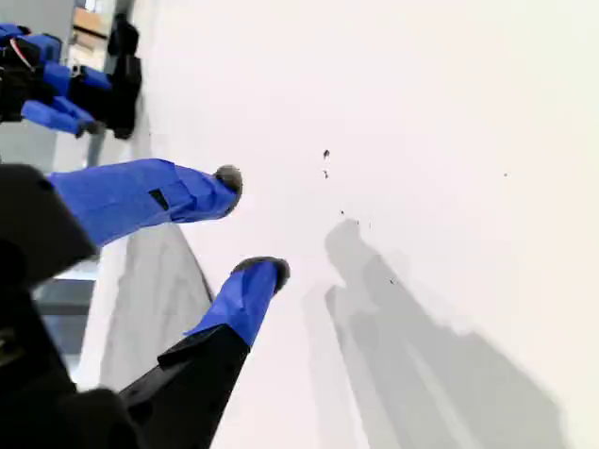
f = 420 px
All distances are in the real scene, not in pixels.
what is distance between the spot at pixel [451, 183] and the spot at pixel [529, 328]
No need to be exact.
The distance is about 0.04 metres.
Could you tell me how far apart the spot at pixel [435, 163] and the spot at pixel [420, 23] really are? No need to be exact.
About 0.05 metres, straight-line.
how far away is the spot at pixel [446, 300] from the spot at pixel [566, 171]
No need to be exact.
Best guess: 0.04 metres.
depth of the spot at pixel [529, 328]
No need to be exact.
0.10 metres from the camera.
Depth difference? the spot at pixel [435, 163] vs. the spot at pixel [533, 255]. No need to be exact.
I'd say 0.03 metres.
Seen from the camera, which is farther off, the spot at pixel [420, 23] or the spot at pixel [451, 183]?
I'd go with the spot at pixel [420, 23].
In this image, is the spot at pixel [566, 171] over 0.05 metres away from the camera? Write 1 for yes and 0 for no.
1
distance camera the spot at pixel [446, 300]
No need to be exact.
I'd estimate 0.12 metres.
